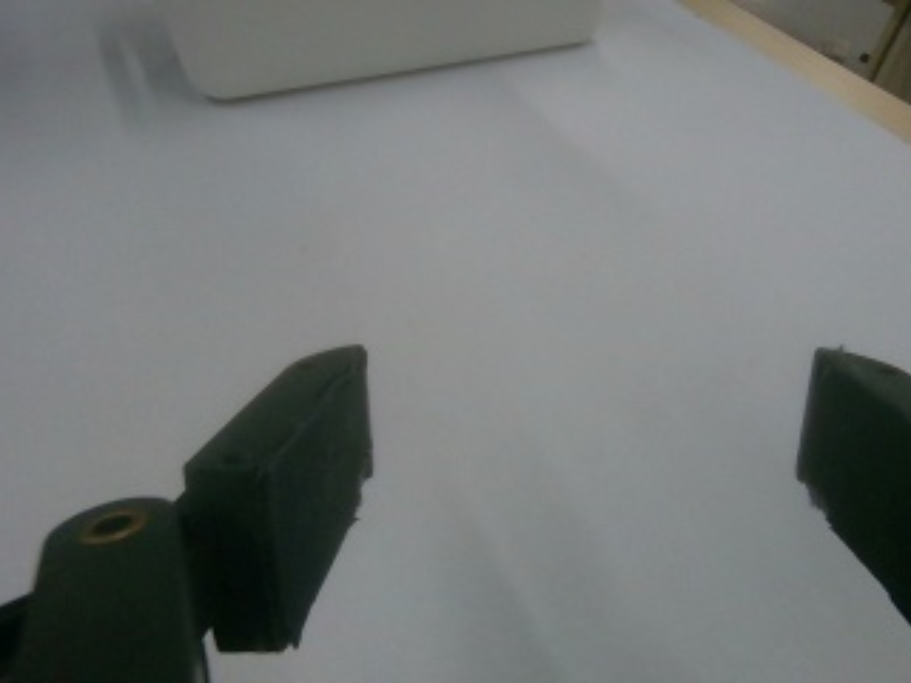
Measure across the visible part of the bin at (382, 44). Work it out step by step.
Actual size ≈ 20.7 cm
Edge pixels: (177, 51), (530, 51)
Size in the image = 530 − 177 = 353 px
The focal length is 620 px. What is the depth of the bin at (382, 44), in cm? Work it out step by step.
Distance from the camera = focal length × actual size / size in the image = 620 × 20.7 / 353 = 36.4 cm
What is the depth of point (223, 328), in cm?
23.6
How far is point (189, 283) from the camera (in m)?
0.25
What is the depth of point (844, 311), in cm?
27.4
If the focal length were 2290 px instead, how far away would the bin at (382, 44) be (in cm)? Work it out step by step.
Distance from the camera = focal length × actual size / size in the image = 2290 × 20.7 / 353 = 134.3 cm
